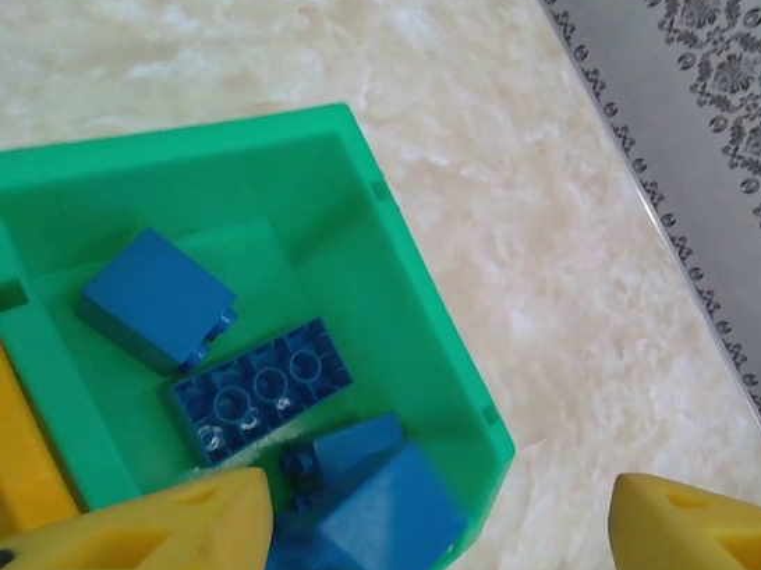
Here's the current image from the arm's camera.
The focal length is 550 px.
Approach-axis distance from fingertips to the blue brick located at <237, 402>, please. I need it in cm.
~9.6 centimetres
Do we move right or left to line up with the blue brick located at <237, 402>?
Left
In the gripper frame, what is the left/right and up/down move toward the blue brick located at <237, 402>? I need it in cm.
Left by 7.5 centimetres, then down by 5.2 centimetres
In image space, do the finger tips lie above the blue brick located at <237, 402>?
No
